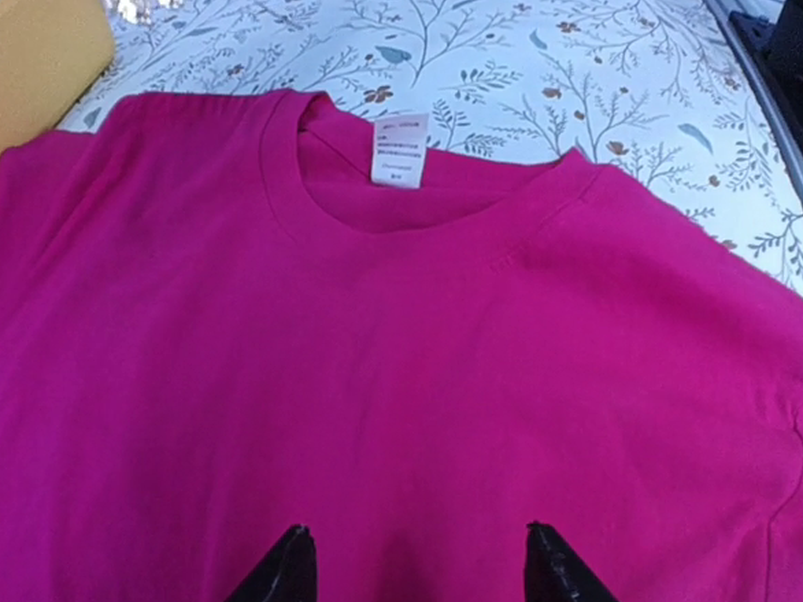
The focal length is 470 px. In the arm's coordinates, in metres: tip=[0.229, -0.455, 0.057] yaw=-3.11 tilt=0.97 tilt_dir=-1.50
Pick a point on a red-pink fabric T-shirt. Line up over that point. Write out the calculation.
Red-pink fabric T-shirt: pixel (248, 342)
Spot straight below the gripper: (431, 549)
Gap right in the picture ~ -0.072 m
Gap up in the picture ~ 0.077 m
Picture right, in the arm's axes = (cos(yaw), sin(yaw)) = (cos(-3.11), sin(-3.11)) = (-1.000, -0.032)
Picture up, in the arm's axes = (-sin(yaw), cos(yaw)) = (0.032, -1.000)
Move = gap right * picture right + gap up * picture up = -0.072 * (-1.000, -0.032) + 0.077 * (0.032, -1.000) = (0.074, -0.075) m
Target = tip + move = (0.229, -0.455) + (0.074, -0.075) = (0.303, -0.530) m
Distance to move = sqrt(0.074**2 + (-0.075)**2) = 0.105 m
Lined up to begin with (within 0.02 m)? 0.105 >= 0.02, so no
